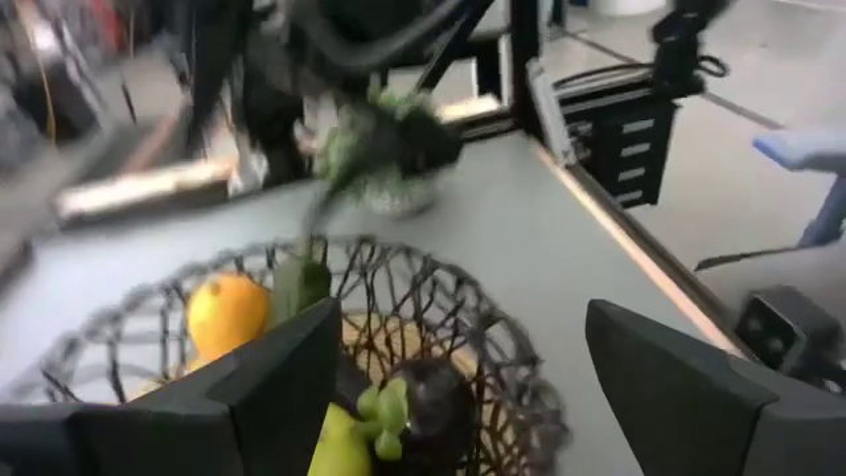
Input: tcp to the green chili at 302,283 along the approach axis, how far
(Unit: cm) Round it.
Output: 16
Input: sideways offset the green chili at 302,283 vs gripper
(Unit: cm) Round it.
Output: 9 left
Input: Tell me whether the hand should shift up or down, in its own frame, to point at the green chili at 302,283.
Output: down
